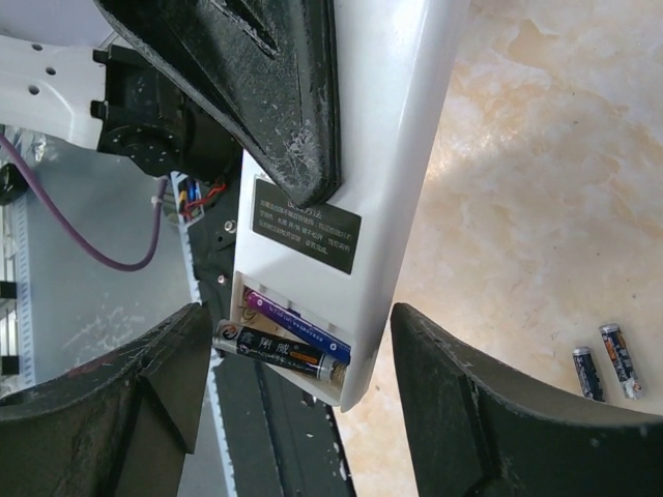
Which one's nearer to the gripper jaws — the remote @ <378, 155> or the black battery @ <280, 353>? It's the black battery.
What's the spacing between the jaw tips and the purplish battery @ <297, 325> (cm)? That's about 1 centimetre.
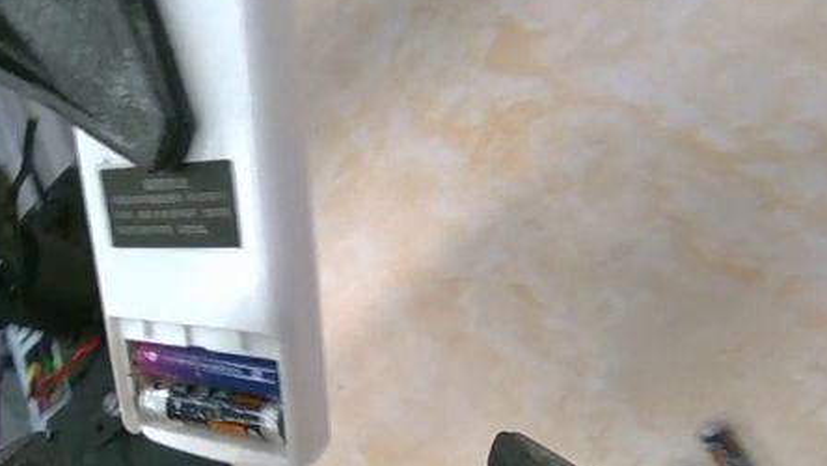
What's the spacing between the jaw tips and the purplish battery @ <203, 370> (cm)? That's about 3 centimetres.
